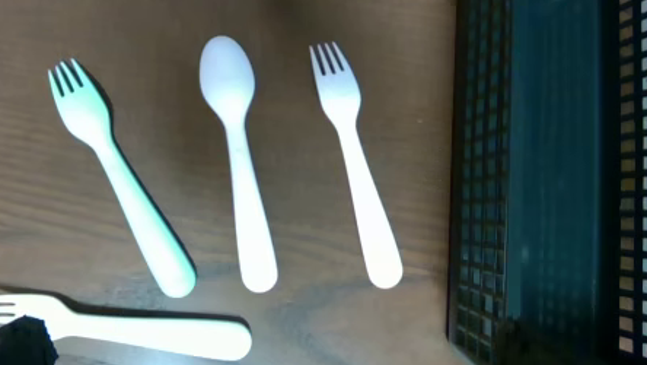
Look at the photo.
side shift to align with the fork at [337, 85] (mm; use signs: + is right): 44
TCP to the fork at [337, 85] along tool axis (mm): 223
forward reach from the jaw tips to the spoon at [226, 73] (mm): 218
pre-approach gripper alignment for the spoon at [226, 73] (mm; count right and down as positive): (-25, -1)
